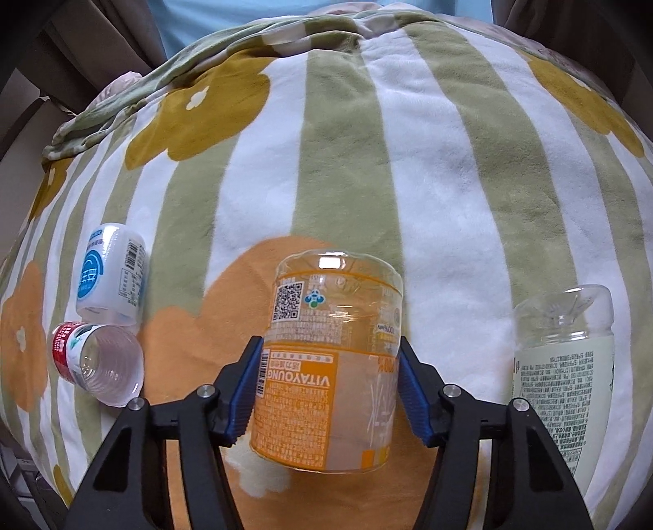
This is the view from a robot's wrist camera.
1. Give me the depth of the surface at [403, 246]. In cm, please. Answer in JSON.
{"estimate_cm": 14.1}
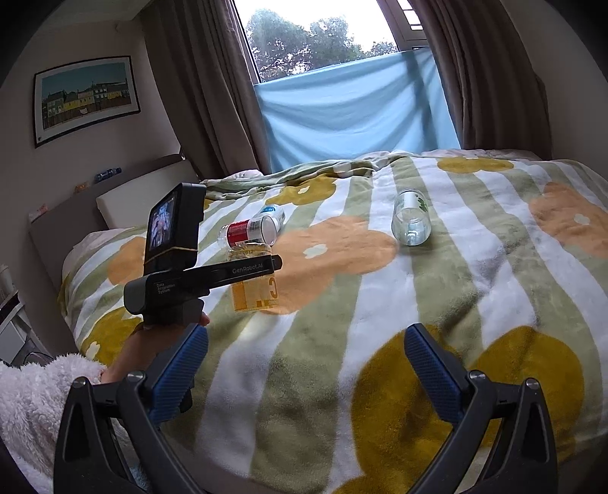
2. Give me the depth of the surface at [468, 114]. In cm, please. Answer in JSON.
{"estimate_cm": 71.4}
